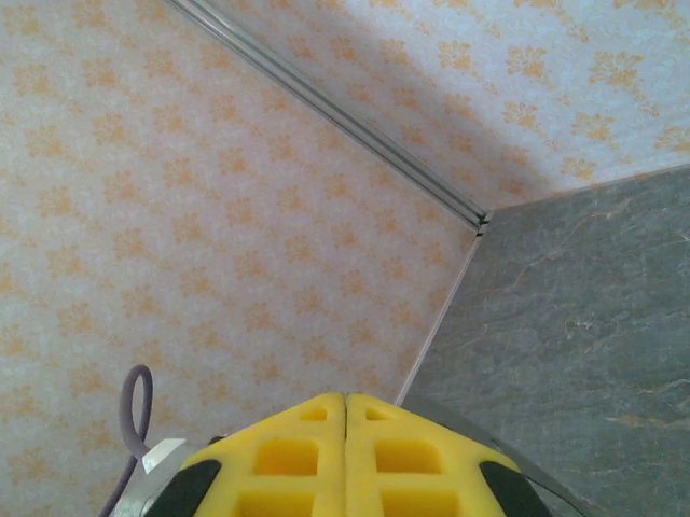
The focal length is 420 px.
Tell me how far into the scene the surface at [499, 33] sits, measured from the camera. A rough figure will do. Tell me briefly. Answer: Around 483mm.
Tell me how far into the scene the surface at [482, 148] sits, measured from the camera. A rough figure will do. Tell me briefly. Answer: Around 692mm.
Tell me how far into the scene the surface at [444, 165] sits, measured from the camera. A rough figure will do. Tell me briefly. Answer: Around 802mm.
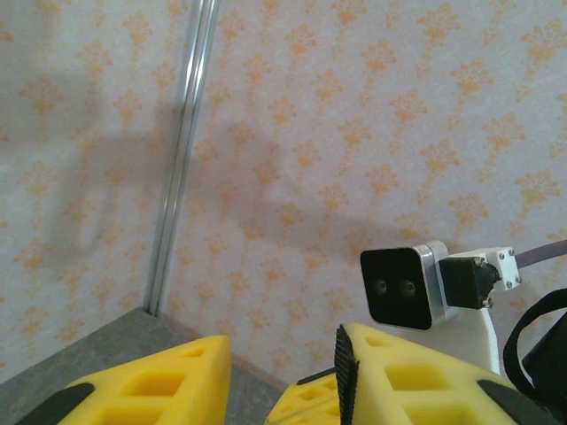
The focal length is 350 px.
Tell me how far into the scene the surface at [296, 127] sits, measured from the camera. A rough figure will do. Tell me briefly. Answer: Around 640mm.
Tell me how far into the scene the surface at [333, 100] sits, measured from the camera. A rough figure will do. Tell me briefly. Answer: Around 604mm.
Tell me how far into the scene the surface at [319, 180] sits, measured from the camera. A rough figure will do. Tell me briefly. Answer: Around 643mm.
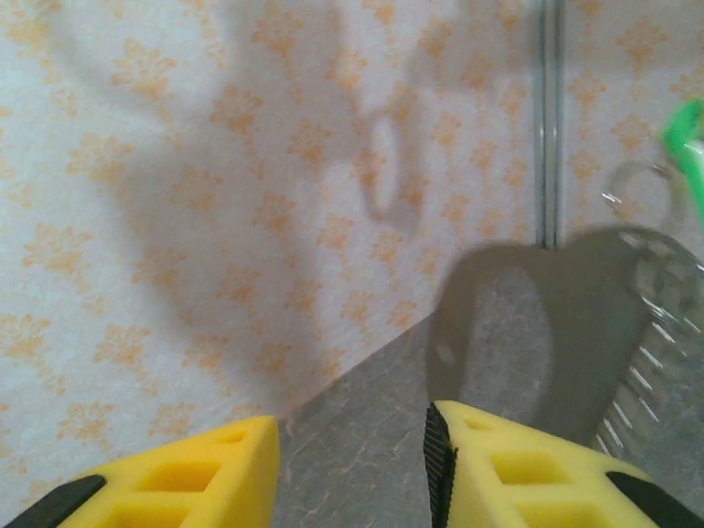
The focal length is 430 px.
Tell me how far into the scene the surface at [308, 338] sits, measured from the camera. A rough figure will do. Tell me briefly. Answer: Around 609mm.
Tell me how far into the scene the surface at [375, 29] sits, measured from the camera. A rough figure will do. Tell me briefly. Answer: Around 512mm.
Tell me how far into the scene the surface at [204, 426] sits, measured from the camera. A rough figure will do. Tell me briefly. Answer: Around 559mm.
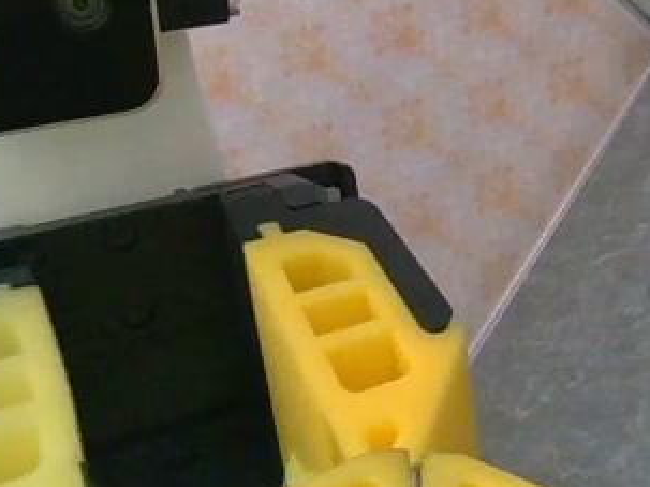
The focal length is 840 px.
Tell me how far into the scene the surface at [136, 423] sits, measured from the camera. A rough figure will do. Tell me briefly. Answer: Around 161mm.
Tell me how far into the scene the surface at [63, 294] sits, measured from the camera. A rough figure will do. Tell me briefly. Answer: Around 154mm.
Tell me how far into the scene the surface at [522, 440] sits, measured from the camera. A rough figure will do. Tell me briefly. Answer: Around 665mm.
